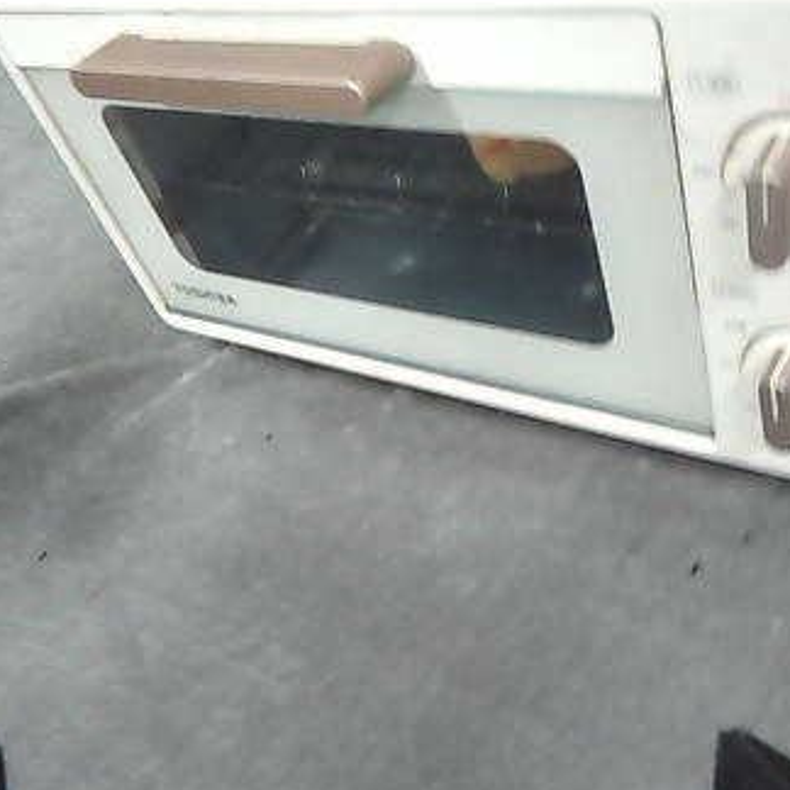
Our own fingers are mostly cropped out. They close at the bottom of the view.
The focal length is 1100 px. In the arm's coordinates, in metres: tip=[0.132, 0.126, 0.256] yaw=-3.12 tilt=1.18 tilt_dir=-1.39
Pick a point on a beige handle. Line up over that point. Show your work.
Beige handle: at (227, 76)
Going straight down, the gripper lands: below the picture
Error right in the picture ≈ -0.059 m
Error up in the picture ≈ 0.286 m
Picture right, in the arm's axes = (cos(yaw), sin(yaw)) = (cos(-3.12), sin(-3.12)) = (-1.000, -0.022)
Picture up, in the arm's axes = (-sin(yaw), cos(yaw)) = (0.022, -1.000)
Move = error right · picture right + error up · picture up = -0.059 · (-1.000, -0.022) + 0.286 · (0.022, -1.000) = (0.065, -0.285) m
Goal = tip + move = (0.132, 0.126) + (0.065, -0.285) = (0.197, -0.159) m
Length of the move = √(0.065² + (-0.285)²) = 0.292 m
Lined up before moving (within 0.02 m)? 0.292 ≥ 0.02, so no
